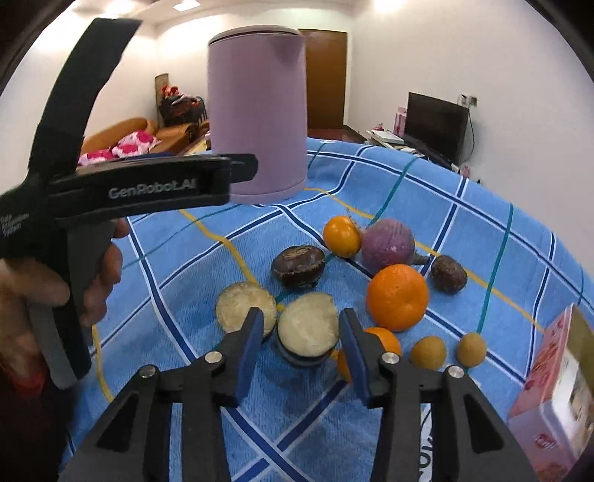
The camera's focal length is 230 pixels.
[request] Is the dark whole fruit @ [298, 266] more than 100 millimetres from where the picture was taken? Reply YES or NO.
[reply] YES
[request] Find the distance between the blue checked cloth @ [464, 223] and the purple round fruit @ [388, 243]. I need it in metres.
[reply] around 0.135 metres
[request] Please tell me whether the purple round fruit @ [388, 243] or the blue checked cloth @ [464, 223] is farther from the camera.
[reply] the blue checked cloth
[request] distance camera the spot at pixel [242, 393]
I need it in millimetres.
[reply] around 66 millimetres
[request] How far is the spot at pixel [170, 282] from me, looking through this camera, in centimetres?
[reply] around 17.0 centimetres
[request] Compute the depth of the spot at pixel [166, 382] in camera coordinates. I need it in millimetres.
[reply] around 62 millimetres
